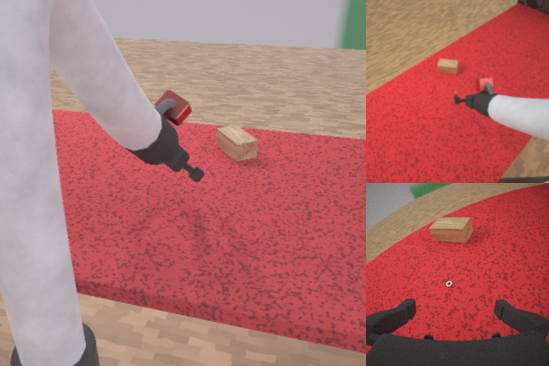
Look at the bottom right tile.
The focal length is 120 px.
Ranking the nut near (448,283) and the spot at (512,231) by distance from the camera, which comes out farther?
The spot at (512,231) is the farther one.
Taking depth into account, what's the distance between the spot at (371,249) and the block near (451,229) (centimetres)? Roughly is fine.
They're about 269cm apart.
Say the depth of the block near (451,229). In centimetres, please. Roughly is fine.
Roughly 23cm.
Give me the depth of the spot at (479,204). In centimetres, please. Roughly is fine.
35cm or so.
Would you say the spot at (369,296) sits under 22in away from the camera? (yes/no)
Yes
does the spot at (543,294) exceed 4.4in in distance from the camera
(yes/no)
Yes
